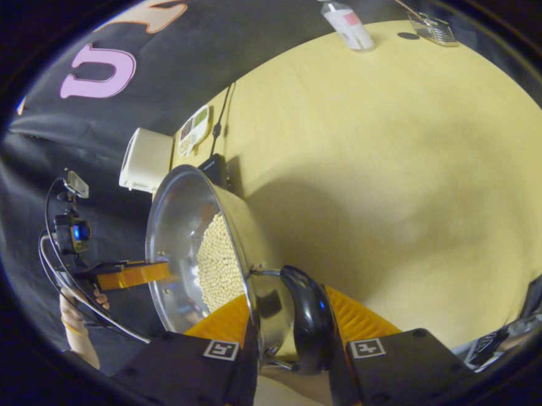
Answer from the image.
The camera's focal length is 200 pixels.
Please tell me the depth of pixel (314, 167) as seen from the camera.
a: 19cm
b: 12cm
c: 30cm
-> c: 30cm
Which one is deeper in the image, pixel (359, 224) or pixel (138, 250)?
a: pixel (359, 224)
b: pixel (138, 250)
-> b: pixel (138, 250)
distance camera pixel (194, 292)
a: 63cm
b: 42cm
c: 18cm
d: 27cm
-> d: 27cm
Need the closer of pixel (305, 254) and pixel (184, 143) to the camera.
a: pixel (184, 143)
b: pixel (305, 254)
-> b: pixel (305, 254)
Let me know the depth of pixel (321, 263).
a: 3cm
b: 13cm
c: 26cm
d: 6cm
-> c: 26cm
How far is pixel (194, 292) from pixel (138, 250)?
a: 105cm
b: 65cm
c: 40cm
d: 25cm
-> b: 65cm
